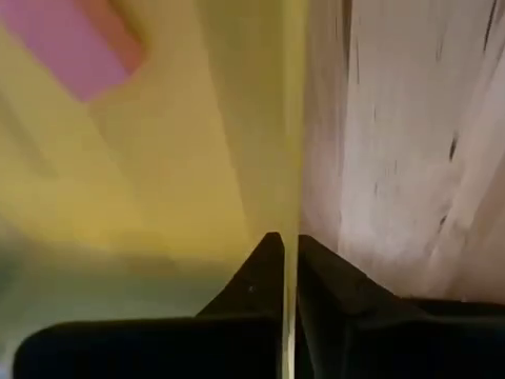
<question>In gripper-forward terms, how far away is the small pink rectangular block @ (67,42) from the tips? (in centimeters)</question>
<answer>Roughly 2.0 cm</answer>
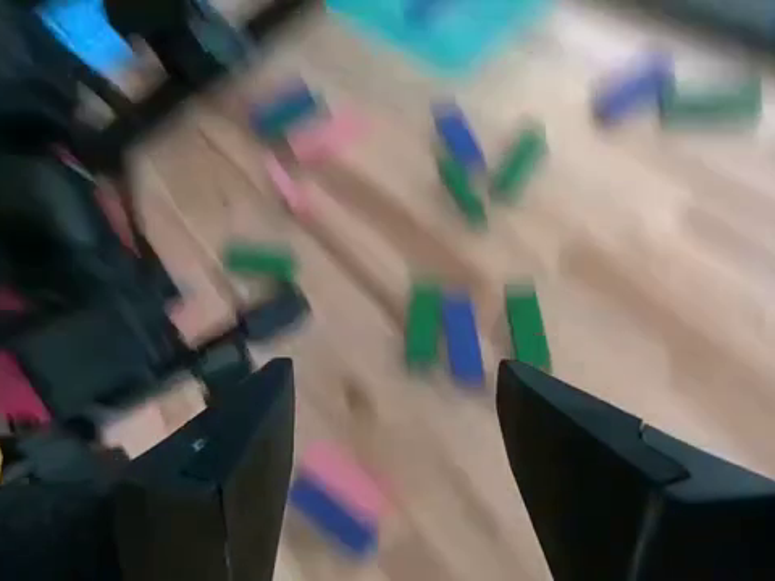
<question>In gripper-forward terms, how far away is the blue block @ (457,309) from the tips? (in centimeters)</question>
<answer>Roughly 30.5 cm</answer>
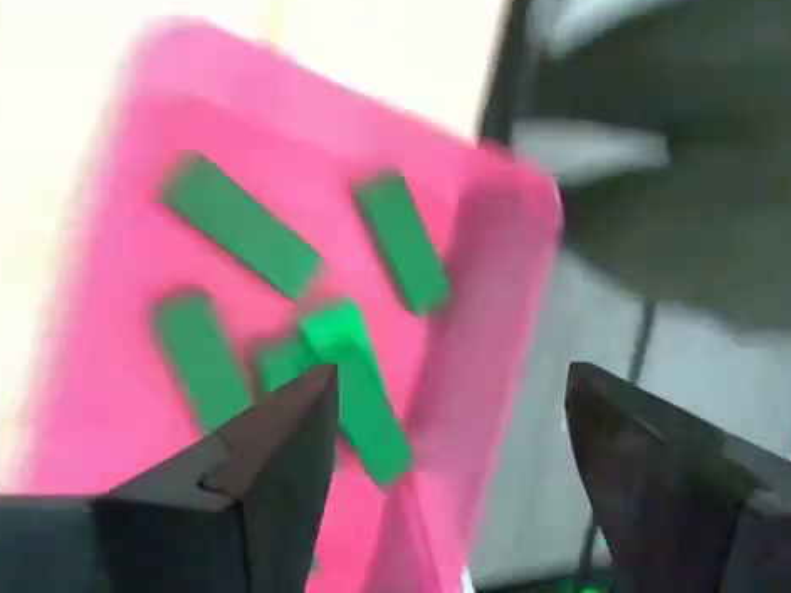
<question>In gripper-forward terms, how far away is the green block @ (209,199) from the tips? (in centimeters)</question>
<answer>Roughly 12.3 cm</answer>
